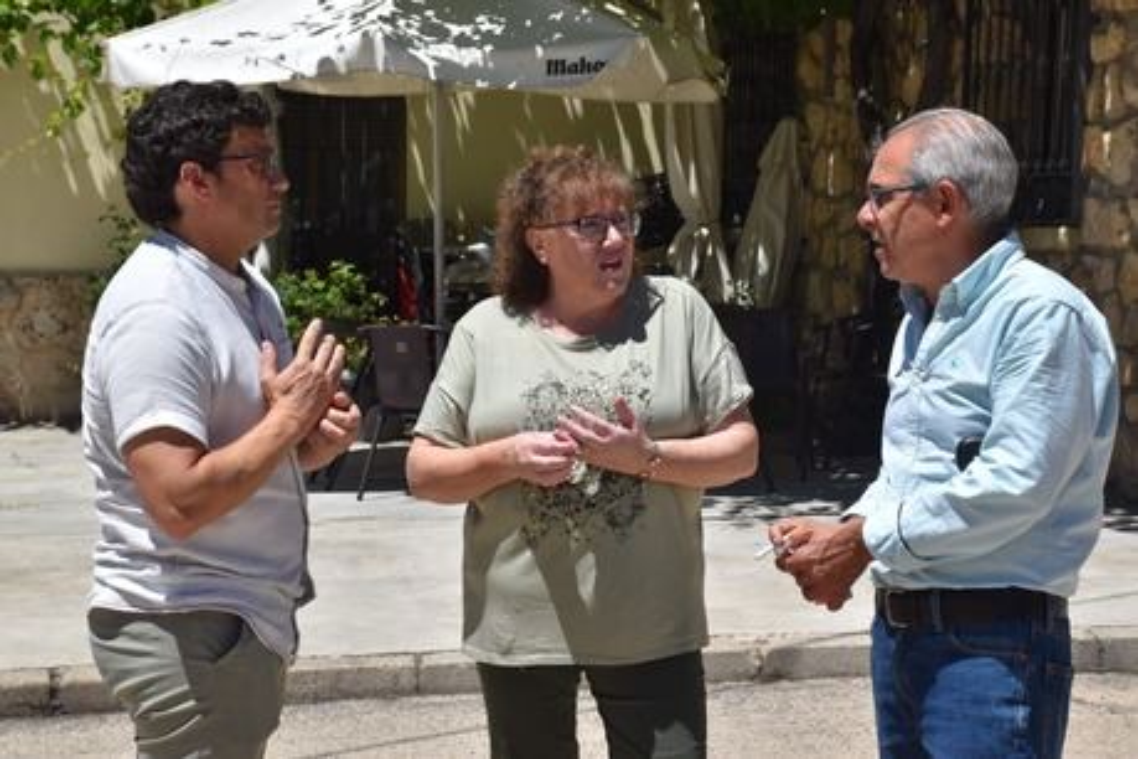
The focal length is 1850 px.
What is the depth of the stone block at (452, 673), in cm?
655.9
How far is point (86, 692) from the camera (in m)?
6.312
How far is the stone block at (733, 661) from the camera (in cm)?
672.3
